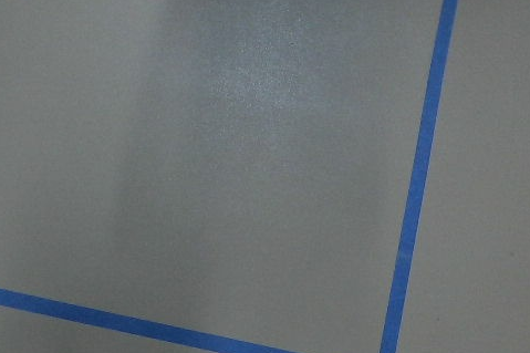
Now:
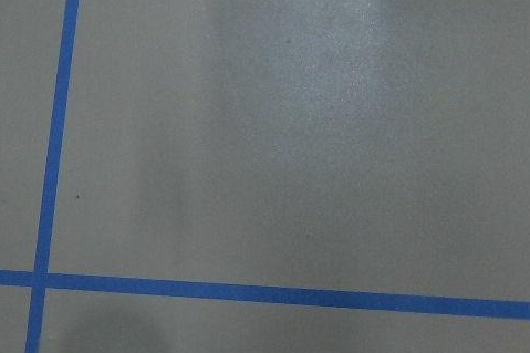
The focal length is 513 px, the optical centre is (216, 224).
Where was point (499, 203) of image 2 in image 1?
[221, 240]
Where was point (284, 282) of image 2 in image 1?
[5, 283]
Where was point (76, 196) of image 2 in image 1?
out of view
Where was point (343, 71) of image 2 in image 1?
[107, 84]
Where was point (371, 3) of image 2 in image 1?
[148, 23]
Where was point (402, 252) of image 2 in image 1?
[123, 272]
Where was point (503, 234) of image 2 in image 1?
[218, 270]
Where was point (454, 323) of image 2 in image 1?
[156, 346]
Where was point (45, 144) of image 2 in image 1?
out of view
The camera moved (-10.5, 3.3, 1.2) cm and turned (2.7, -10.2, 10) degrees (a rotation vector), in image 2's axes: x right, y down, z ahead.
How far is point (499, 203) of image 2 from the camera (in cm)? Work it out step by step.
Same point in image 1: (221, 240)
Lens distortion: small
Corrected for the turn = (221, 240) rotated by (-2.7, 10.2, -10) degrees = (318, 255)
Shift in x = 318 - 499 = -181 px
Pixels from centre = 318 - 216 = 102 px
Depth = (focal length * move right - pixels from centre * move ahead) / shift = (513 * (-10.5) - 102 * 1.2) / (-181) = (-5386.5 - 122.4) / (-181) = -5508.9 / (-181) = 30.4 cm
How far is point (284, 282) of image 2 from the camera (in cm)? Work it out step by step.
Same point in image 1: (5, 283)
Lens distortion: small
Corrected for the turn = (5, 283) rotated by (-2.7, 10.2, -10) degrees = (118, 330)
Shift in x = 118 - 284 = -166 px
Pixels from centre = 118 - 216 = -98 px
Depth = (focal length * move right - pixels from centre * move ahead) / shift = (513 * (-10.5) - (-98) * 1.2) / (-166) = (-5386.5 - (-117.6)) / (-166) = -5268.9 / (-166) = 31.7 cm
